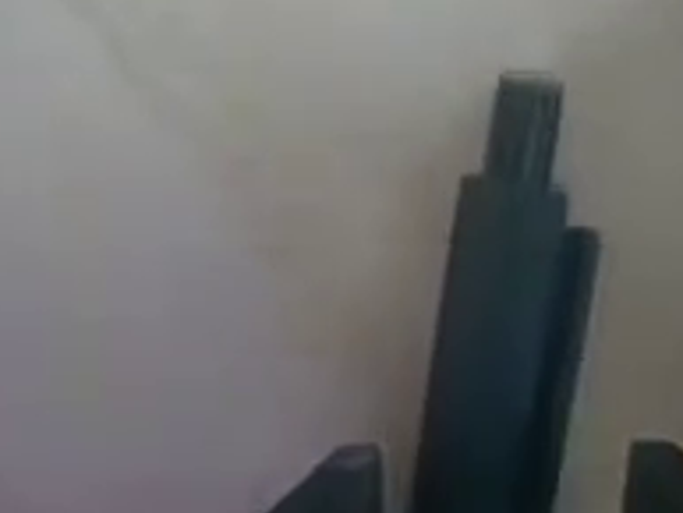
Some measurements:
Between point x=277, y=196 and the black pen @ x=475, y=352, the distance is 0.023 m.
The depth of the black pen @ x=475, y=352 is 0.103 m.
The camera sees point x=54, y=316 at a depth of 0.109 m.
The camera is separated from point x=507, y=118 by 0.103 m.
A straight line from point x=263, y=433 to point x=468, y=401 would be 0.020 m long.
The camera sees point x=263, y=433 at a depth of 0.109 m.
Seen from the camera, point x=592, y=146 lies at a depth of 0.105 m.
